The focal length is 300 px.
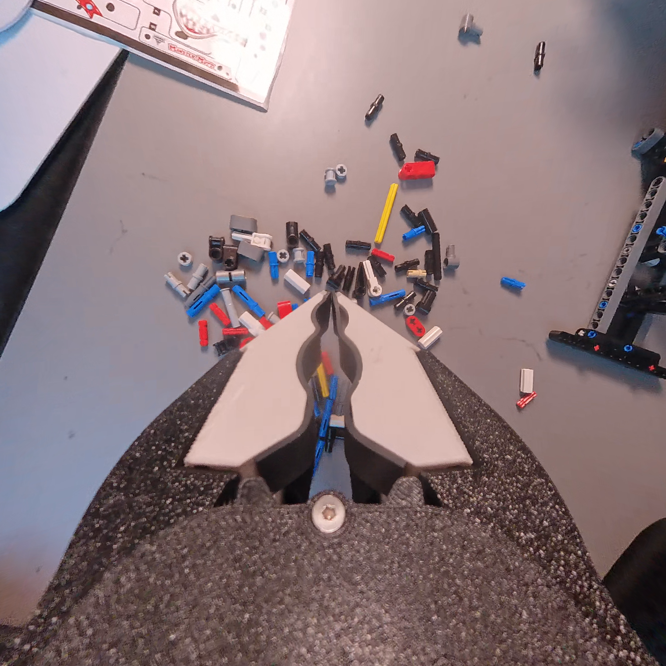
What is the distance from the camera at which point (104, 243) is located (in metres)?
0.170

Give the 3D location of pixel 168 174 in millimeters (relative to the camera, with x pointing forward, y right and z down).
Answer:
(173, -96, -93)

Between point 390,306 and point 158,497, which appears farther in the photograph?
point 390,306

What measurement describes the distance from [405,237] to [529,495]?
6.35 inches

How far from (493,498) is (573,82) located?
0.292 meters

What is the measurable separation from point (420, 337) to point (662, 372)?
0.599 ft

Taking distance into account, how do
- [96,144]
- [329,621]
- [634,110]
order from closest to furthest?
1. [329,621]
2. [96,144]
3. [634,110]

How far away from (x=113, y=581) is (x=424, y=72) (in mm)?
271

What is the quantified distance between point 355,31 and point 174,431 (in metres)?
0.247

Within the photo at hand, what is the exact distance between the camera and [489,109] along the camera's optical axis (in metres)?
0.198

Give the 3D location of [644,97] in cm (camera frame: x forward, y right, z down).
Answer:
(21.3, 23.2, -17.5)

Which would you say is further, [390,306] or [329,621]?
[390,306]

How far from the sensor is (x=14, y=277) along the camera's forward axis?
165mm

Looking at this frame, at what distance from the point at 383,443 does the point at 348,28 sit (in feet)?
0.804

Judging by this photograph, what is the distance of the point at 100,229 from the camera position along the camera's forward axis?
170 mm

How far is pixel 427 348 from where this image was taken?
0.661ft

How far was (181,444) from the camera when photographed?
0.226ft

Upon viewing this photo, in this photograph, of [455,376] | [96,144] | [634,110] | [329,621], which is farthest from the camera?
[634,110]

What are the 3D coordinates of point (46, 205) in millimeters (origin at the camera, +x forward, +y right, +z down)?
(165, -159, -71)

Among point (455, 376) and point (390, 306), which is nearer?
point (455, 376)

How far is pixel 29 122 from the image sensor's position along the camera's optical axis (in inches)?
6.24

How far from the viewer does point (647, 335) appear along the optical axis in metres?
0.224

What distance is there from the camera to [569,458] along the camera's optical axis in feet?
0.723
